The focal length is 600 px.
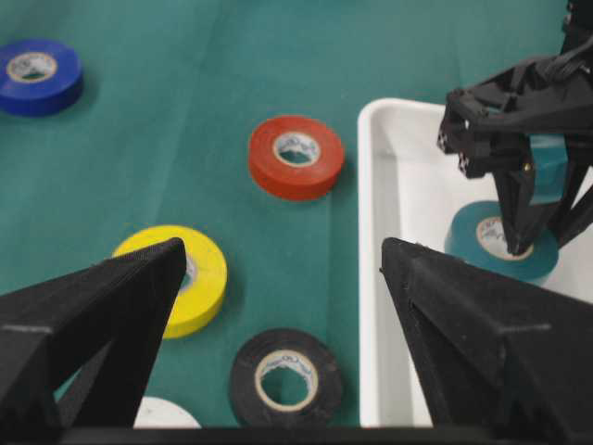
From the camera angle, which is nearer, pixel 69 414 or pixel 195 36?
pixel 69 414

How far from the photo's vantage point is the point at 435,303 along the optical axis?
0.381ft

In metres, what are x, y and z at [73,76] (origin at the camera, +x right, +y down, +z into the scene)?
(-0.171, -0.120, 0.466)

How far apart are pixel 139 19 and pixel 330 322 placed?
0.34 meters

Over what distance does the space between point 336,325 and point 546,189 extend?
152 millimetres

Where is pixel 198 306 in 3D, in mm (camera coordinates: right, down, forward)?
(-58, 46, 365)

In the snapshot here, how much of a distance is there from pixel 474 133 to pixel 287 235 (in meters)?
0.16

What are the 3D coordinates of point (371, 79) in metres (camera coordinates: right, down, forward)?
(0.070, -0.137, 0.544)

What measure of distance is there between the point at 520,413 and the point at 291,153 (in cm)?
39.5

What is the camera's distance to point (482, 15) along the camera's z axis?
637 mm

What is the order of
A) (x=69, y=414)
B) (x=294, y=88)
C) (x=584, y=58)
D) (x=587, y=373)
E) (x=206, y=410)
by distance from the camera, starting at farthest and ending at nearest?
(x=294, y=88)
(x=206, y=410)
(x=584, y=58)
(x=69, y=414)
(x=587, y=373)

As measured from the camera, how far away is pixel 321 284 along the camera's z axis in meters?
0.41

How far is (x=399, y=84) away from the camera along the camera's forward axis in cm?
54.5

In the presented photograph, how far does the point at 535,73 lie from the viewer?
0.32 meters

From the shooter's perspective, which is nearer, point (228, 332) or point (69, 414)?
point (69, 414)

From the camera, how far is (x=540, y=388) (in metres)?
0.08

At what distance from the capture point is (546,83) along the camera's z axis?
0.31 metres

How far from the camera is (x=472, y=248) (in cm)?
35.9

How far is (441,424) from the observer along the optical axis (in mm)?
116

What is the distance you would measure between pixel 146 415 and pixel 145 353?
0.21m

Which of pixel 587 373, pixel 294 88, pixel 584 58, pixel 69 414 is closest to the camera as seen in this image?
pixel 587 373

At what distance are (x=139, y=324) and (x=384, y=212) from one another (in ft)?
1.10

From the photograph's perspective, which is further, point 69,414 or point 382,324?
point 382,324
